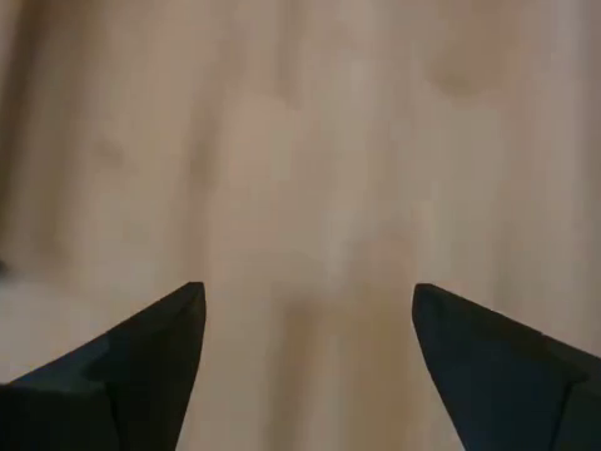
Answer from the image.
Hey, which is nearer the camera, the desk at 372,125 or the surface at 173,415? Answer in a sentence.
Of the desk at 372,125 and the surface at 173,415, the one in front from the camera's view is the surface at 173,415.

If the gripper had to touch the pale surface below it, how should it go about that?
Lightly, without scraping it

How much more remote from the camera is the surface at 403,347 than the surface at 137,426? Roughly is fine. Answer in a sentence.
From the camera, the surface at 403,347 is more distant than the surface at 137,426 by 232 millimeters.

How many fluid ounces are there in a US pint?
16 fluid ounces

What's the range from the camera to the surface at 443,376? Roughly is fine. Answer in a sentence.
The distance between the lens and the surface at 443,376 is 94 millimeters.

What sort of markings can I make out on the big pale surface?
Blurry brown wood-grain streaks

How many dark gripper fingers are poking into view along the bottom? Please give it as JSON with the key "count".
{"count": 2}

